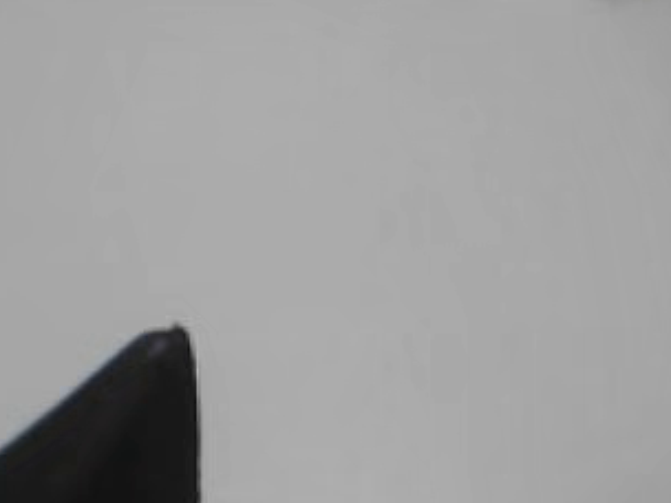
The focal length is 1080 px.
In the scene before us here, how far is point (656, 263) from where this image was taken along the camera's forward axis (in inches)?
15.48

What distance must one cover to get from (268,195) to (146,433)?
337mm

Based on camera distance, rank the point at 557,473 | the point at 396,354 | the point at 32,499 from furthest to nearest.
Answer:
1. the point at 396,354
2. the point at 557,473
3. the point at 32,499

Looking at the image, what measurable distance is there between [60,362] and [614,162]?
222mm

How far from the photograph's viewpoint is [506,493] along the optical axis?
352mm

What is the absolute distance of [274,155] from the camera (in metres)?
0.454

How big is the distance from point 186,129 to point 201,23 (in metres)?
0.070

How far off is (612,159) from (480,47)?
0.289 ft

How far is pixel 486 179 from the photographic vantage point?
1.410 ft

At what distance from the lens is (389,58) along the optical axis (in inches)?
18.91

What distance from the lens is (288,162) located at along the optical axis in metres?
0.451

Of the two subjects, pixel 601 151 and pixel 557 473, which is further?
pixel 601 151

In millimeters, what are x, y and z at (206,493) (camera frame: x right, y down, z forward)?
(-41, 77, 368)

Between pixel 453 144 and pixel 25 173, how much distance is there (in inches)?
7.05

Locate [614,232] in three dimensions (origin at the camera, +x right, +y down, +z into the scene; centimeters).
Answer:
(10.5, -0.7, 40.4)

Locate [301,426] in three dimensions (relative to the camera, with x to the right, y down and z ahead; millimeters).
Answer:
(-11, 58, 377)

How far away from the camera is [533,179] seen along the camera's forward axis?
0.426m

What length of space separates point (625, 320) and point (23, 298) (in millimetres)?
223

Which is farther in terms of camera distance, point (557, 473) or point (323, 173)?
point (323, 173)

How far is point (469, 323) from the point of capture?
39.1 centimetres

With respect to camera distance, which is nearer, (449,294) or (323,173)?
(449,294)

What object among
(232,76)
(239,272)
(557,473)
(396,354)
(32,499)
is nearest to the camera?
(32,499)

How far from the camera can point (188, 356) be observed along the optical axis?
0.394 feet
